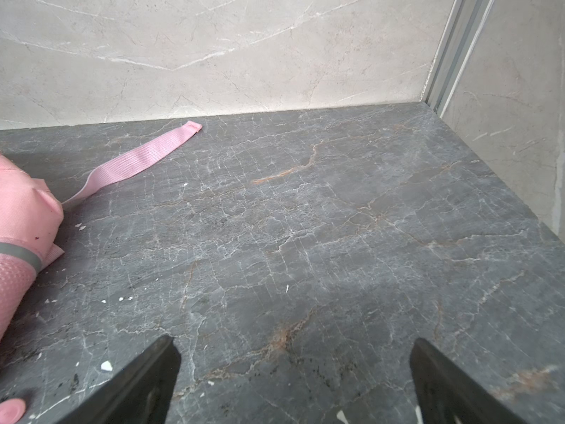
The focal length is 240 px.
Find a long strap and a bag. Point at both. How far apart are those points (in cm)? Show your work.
Long strap: pixel (120, 168), depth ≈ 28.9 cm
Bag: pixel (15, 208), depth ≈ 19.3 cm
Gap across the image ≈ 4.9 cm
Depth gap = 28.9 - 19.3 = 9.6 cm
Total distance = sqrt(gap across the image^2 + depth gap^2) = sqrt(4.9^2 + 9.6^2) = 10.8 cm
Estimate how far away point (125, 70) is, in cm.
37.1
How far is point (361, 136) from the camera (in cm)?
34.5
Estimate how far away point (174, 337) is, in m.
0.18
